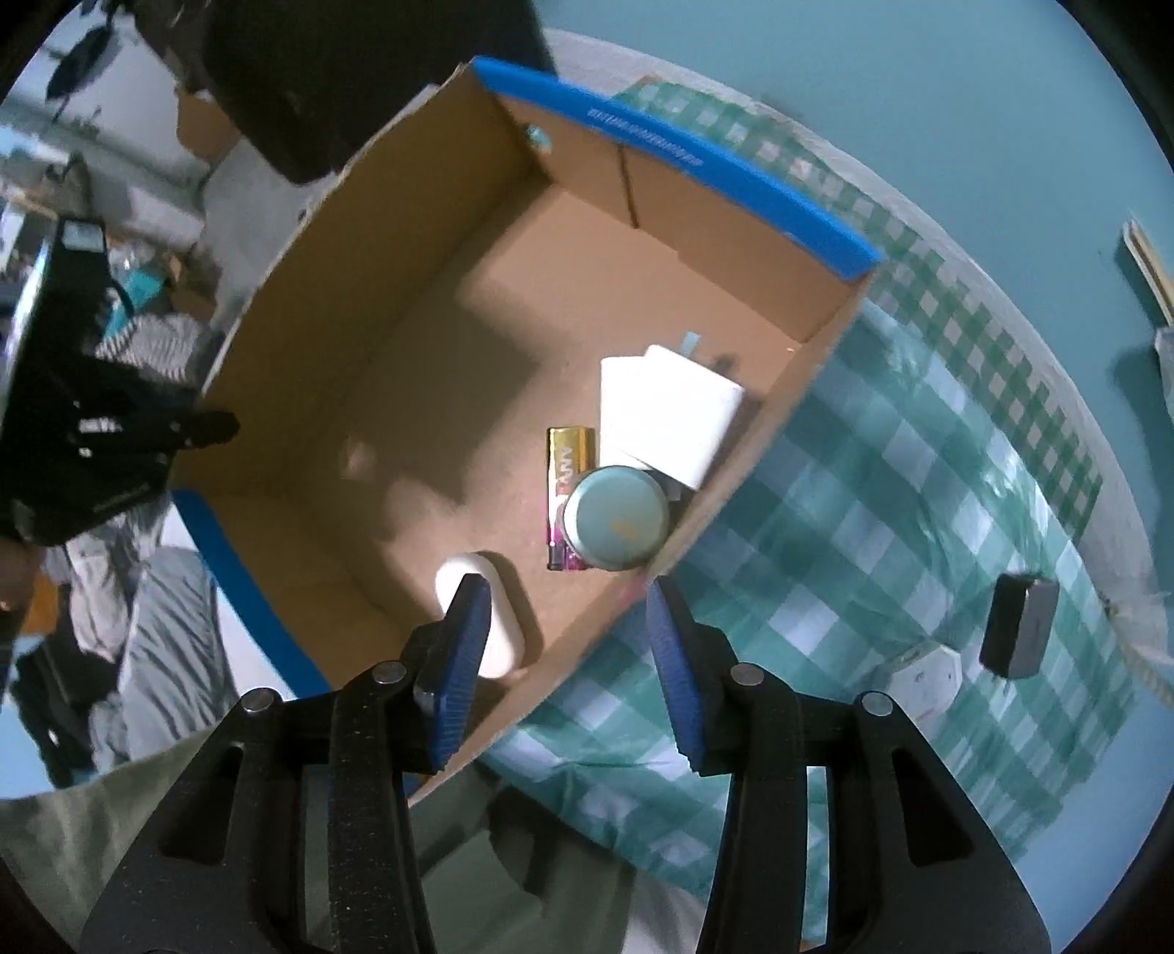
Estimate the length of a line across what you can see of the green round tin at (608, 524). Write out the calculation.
True span ≈ 4.5 cm
Endpoints: (577, 556), (655, 479)
Span in the image = √((655 − 577)² + (556 − 479)²) = 110 px
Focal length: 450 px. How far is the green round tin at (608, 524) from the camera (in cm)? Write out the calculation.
Depth = focal length × true span ÷ span in the image = 450 × 4.5 ÷ 110 = 18.4 cm
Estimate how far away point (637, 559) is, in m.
0.184
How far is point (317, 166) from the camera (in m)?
0.704
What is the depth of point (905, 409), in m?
0.216
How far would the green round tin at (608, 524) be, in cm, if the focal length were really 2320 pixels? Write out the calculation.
Depth = focal length × true span ÷ span in the image = 2320 × 4.5 ÷ 110 = 94.9 cm
